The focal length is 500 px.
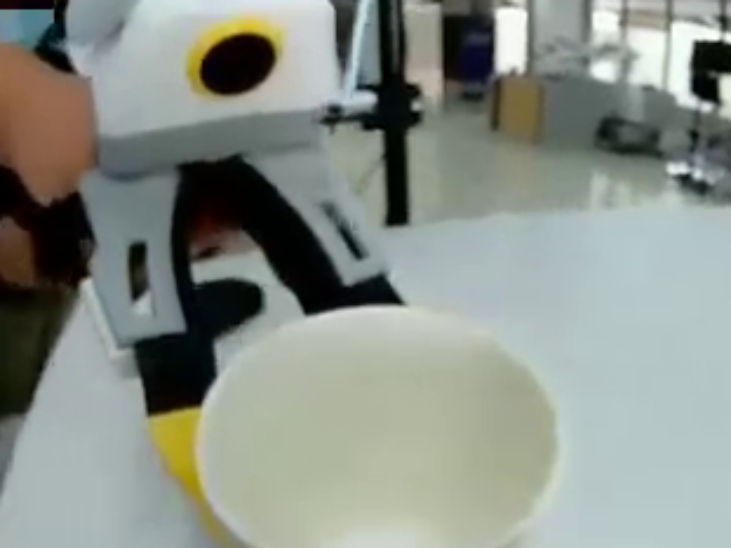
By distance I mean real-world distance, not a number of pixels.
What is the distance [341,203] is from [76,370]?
0.295 m

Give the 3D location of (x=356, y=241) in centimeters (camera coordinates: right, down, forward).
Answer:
(-0.3, -1.1, 16.5)

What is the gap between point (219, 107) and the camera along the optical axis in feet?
0.470

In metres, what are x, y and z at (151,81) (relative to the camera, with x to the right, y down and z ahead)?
(-0.061, -0.059, 0.129)

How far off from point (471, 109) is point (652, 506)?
229.72 inches

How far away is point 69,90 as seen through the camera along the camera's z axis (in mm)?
162

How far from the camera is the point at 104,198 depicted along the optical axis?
14.8cm

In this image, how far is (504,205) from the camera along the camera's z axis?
10.463ft

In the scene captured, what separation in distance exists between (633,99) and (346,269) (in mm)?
5556

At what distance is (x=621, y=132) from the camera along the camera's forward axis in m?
4.591

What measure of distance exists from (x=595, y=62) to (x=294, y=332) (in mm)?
5835

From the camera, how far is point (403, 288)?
426 millimetres

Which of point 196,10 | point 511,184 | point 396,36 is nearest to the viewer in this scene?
point 196,10

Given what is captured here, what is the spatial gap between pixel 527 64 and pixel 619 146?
1413mm

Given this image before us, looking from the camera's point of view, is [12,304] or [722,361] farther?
[12,304]

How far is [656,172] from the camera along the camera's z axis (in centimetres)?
423.8

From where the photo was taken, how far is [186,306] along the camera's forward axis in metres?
0.144

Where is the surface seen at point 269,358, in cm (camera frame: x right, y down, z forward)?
(-2.0, 1.7, 10.3)

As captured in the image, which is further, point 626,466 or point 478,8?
point 478,8

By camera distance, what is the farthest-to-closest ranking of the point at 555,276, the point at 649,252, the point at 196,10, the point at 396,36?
the point at 396,36 > the point at 649,252 > the point at 555,276 > the point at 196,10

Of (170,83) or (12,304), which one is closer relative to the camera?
(170,83)

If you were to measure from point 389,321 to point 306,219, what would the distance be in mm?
64

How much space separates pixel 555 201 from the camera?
327.3 centimetres
